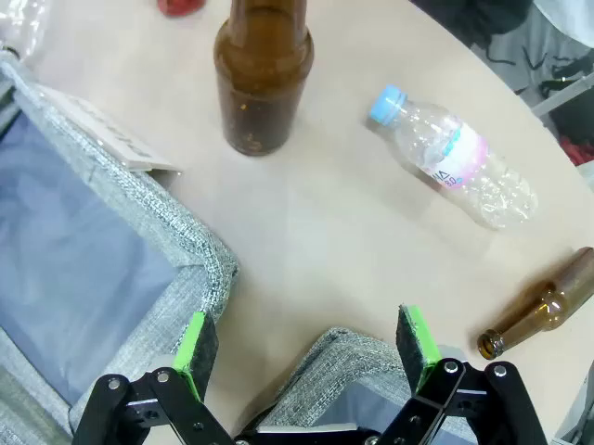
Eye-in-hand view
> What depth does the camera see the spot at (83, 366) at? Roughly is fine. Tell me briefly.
Roughly 22cm from the viewpoint.
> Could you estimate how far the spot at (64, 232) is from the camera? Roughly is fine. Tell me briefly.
Maybe 23cm.
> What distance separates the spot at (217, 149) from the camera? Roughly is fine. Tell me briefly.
Roughly 26cm from the viewpoint.
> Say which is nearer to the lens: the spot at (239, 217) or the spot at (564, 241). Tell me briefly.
the spot at (239, 217)
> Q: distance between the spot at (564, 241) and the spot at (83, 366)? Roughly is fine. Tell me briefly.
The distance is about 50cm.
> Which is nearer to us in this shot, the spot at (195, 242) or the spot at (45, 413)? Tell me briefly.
It looks like the spot at (195, 242) is nearer.
